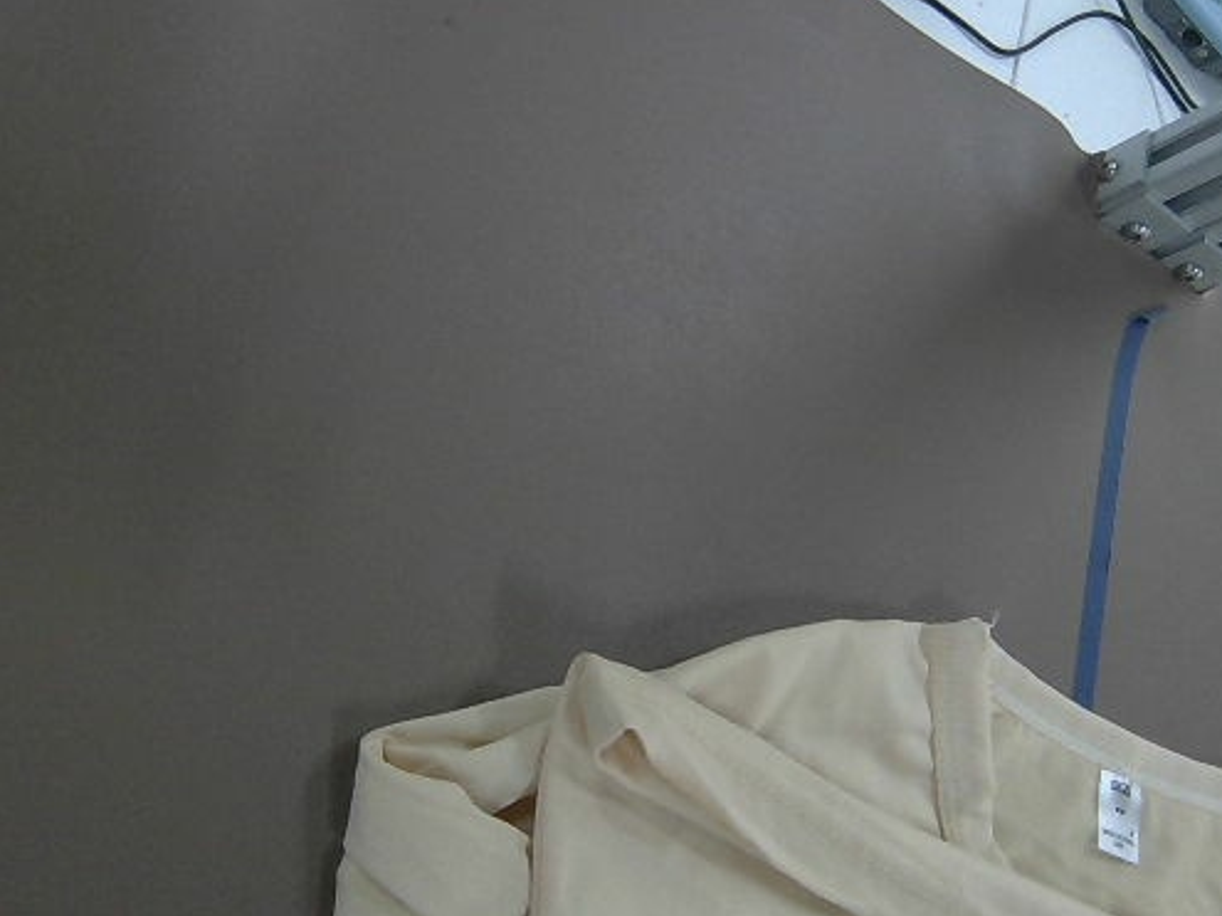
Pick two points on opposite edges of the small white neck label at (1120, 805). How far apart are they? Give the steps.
Physical size ≈ 2.7 cm
Opposite edges: (1120, 774), (1120, 860)
Size in pixels = 860 - 774 = 86 px
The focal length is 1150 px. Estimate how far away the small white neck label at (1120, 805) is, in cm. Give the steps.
Distance from the camera = focal length · physical size / size in pixels = 1150 · 2.7 / 86 = 36.1 cm
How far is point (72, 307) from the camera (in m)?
0.257
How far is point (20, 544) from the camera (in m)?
0.240
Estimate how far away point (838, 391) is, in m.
0.364
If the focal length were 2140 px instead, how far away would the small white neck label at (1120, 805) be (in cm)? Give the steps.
Distance from the camera = focal length · physical size / size in pixels = 2140 · 2.7 / 86 = 67.2 cm
